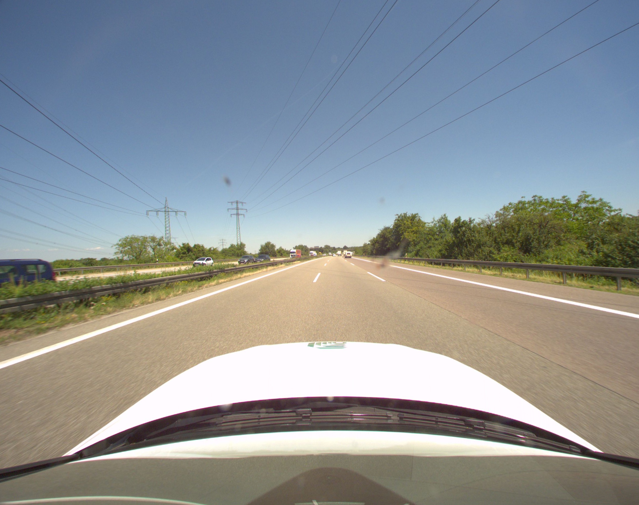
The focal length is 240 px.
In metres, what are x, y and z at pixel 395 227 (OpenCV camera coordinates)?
(17.42, -5.63, 58.22)

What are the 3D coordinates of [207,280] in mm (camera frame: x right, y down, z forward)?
(-6366, 1599, 13027)

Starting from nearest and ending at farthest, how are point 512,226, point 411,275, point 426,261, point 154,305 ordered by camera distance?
point 154,305 → point 411,275 → point 512,226 → point 426,261

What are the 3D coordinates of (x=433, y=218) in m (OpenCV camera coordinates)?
(16.86, -5.05, 36.97)

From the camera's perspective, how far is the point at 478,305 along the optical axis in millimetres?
6444

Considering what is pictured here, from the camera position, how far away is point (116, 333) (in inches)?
190

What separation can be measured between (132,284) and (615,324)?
13.4 metres

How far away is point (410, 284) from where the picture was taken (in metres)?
11.1

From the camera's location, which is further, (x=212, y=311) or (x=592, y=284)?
(x=592, y=284)

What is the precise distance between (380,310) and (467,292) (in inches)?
172

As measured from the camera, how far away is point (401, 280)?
489 inches

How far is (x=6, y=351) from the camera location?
13.0 ft

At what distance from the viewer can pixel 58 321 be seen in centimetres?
565

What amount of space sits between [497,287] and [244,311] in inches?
372

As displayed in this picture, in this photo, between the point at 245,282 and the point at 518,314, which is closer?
the point at 518,314

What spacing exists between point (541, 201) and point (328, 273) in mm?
33944

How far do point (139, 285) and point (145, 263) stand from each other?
34908mm

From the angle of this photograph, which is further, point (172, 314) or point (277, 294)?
point (277, 294)

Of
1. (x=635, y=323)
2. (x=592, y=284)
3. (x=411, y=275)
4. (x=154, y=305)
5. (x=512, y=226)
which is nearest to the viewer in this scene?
(x=635, y=323)

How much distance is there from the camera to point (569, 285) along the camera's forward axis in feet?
31.5

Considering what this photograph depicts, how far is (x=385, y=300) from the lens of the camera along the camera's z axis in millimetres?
7437

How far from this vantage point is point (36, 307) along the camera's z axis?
5985mm

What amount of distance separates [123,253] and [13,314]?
186 feet
